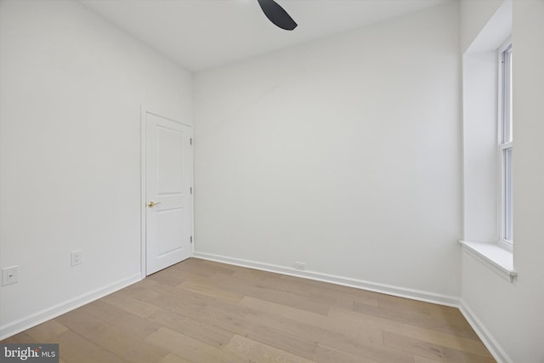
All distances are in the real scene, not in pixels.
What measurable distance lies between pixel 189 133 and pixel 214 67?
1063 millimetres

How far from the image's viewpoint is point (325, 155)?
2.57 metres

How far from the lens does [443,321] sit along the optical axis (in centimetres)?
183

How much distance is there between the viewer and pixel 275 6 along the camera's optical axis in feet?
5.21

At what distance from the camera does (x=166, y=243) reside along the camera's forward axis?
2.98m

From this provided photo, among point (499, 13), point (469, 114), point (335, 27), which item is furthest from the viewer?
point (335, 27)

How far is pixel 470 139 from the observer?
6.44 ft

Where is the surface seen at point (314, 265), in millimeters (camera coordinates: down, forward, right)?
(1029, 2645, 514)

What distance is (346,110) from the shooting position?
248cm

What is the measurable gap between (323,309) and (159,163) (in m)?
2.59

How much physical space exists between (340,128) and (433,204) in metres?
1.22

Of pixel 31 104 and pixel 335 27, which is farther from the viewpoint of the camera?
pixel 335 27

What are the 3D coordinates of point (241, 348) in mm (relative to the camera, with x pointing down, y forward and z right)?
(1182, 1527, -213)

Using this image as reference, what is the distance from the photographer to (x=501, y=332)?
4.64 feet

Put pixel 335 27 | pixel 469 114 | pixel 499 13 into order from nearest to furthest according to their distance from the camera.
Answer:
1. pixel 499 13
2. pixel 469 114
3. pixel 335 27

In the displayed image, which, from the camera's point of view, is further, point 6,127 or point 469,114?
point 469,114

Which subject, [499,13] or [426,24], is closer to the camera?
[499,13]

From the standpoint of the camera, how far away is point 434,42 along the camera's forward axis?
2137mm

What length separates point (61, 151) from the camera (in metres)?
1.97

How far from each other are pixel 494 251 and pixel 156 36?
13.1 ft

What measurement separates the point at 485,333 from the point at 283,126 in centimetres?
261

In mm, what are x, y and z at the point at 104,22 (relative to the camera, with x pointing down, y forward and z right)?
(-1705, 2320, -1792)

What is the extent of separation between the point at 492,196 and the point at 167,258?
145 inches
